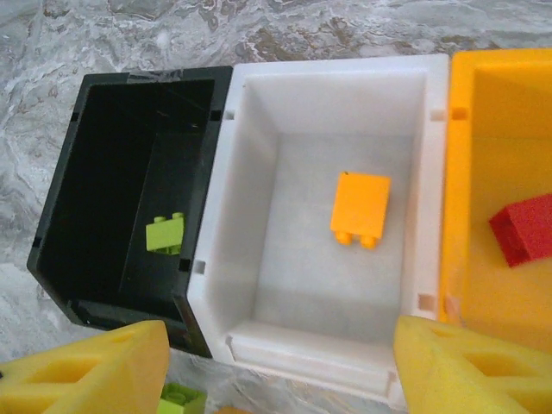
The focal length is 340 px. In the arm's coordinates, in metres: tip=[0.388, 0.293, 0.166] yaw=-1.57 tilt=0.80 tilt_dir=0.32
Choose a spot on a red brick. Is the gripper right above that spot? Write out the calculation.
Red brick: pixel (525, 228)
Where the gripper would land: (347, 321)
Offset right in the picture ≈ 0.103 m
Offset up in the picture ≈ 0.045 m
Picture right, in the arm's axes = (cos(yaw), sin(yaw)) = (cos(-1.57), sin(-1.57)) = (0.001, -1.000)
Picture up, in the arm's axes = (-sin(yaw), cos(yaw)) = (1.000, 0.001)
Move = offset right × picture right + offset up × picture up = 0.103 × (0.001, -1.000) + 0.045 × (1.000, 0.001) = (0.045, -0.103) m
Goal = tip + move = (0.388, 0.293) + (0.045, -0.103) = (0.433, 0.190) m
Length of the move = √(0.045² + (-0.103)²) = 0.112 m
Lined up (within 0.02 m)? 0.112 ≥ 0.02, so no
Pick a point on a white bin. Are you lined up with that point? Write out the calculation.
White bin: pixel (331, 70)
Where the gripper would land: (347, 321)
Offset right in the picture ≈ 0.013 m (as if seen from straight overhead; perspective puts the point's pixel left of the landing spot)
Offset up in the picture ≈ 0.133 m
Picture right, in the arm's axes = (cos(yaw), sin(yaw)) = (cos(-1.57), sin(-1.57)) = (0.001, -1.000)
Picture up, in the arm's axes = (-sin(yaw), cos(yaw)) = (1.000, 0.001)
Move = offset right × picture right + offset up × picture up = 0.013 × (0.001, -1.000) + 0.133 × (1.000, 0.001) = (0.133, -0.013) m
Goal = tip + move = (0.388, 0.293) + (0.133, -0.013) = (0.521, 0.280) m
Length of the move = √(0.133² + (-0.013)²) = 0.134 m
Lined up (within 0.02 m)? 0.134 ≥ 0.02, so no
